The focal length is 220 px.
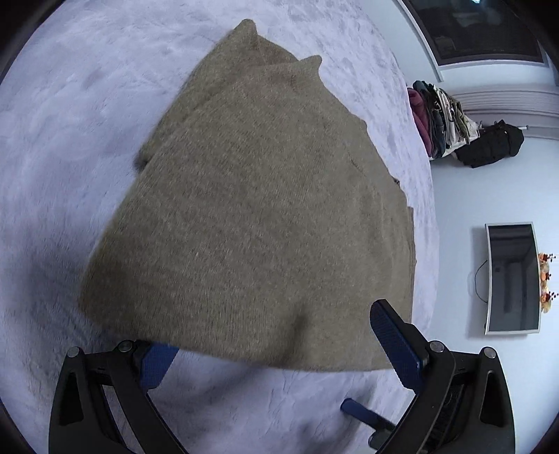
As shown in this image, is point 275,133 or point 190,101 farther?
point 275,133

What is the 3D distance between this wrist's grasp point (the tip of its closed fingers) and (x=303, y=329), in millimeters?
31

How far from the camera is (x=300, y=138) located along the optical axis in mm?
145

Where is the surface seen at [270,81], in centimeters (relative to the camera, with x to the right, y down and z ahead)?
(-0.8, -11.6, 12.9)

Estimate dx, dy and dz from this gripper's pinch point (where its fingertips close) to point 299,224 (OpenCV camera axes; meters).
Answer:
(0.012, -0.043, 0.008)

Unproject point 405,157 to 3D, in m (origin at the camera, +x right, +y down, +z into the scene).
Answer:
(0.253, -0.165, 0.366)

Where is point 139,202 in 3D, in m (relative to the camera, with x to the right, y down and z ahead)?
(-0.061, -0.016, 0.078)

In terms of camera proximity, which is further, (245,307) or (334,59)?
(334,59)

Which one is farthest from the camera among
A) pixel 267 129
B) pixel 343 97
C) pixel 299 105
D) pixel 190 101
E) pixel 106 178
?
pixel 343 97

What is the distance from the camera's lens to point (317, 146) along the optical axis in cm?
15.7

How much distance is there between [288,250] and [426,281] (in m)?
0.510

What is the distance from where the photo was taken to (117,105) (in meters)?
0.073

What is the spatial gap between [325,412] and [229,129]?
256 mm

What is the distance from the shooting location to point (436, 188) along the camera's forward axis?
57.47 inches

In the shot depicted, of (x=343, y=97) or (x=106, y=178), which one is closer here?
(x=106, y=178)

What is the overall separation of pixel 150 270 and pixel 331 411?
0.223 metres

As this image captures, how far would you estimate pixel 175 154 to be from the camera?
0.294 ft

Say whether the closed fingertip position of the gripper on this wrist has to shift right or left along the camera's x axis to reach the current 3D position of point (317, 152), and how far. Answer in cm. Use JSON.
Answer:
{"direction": "right", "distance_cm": 2.9}

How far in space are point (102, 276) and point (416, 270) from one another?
512 mm

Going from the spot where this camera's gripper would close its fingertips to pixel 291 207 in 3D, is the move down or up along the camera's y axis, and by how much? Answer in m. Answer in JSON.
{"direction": "up", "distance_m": 0.054}

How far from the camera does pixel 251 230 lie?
11.5cm

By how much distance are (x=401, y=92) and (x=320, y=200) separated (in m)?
0.674

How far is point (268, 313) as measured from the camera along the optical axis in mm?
117

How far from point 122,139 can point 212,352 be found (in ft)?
0.382

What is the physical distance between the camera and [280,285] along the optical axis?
0.125 m

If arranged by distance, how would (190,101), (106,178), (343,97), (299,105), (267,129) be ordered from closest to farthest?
(106,178), (190,101), (267,129), (299,105), (343,97)

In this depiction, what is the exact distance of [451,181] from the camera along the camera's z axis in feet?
4.523
